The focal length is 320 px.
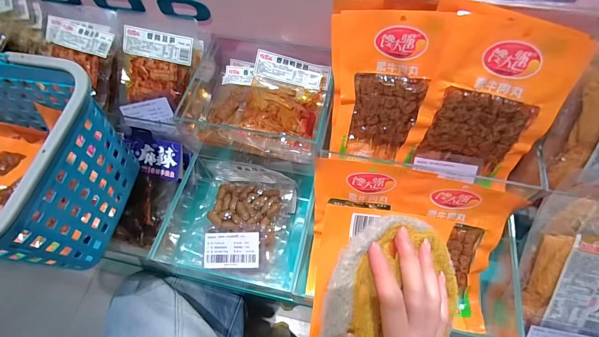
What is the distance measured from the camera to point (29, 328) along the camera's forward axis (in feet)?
4.030

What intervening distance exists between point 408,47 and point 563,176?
0.876 ft

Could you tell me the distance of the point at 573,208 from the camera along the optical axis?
393 millimetres

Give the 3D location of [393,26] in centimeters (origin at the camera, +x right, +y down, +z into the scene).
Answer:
(12.0, -18.1, 40.7)

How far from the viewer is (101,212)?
42.1 centimetres

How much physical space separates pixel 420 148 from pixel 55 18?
615 mm

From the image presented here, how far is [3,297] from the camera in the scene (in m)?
1.108

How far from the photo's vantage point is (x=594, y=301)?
0.410 m

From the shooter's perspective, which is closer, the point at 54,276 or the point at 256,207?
the point at 256,207

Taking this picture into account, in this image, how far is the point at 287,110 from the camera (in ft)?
1.630

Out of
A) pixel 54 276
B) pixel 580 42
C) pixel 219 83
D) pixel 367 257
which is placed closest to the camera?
pixel 367 257

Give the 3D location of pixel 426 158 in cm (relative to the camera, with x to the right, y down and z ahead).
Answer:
(18.4, -1.4, 46.4)

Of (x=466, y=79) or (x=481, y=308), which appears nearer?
(x=466, y=79)

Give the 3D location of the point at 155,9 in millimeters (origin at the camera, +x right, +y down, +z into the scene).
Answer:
(-229, -252, 505)

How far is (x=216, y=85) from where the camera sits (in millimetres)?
551

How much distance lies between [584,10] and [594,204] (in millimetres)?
228

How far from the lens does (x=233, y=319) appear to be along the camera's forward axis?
0.608 m

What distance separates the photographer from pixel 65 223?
360mm

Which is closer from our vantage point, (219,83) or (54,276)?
(219,83)

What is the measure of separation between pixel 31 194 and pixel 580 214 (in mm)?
602

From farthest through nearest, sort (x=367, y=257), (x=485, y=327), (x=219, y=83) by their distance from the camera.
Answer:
(x=219, y=83) > (x=485, y=327) > (x=367, y=257)

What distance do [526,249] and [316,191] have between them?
292 mm

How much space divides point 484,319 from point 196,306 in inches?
18.62
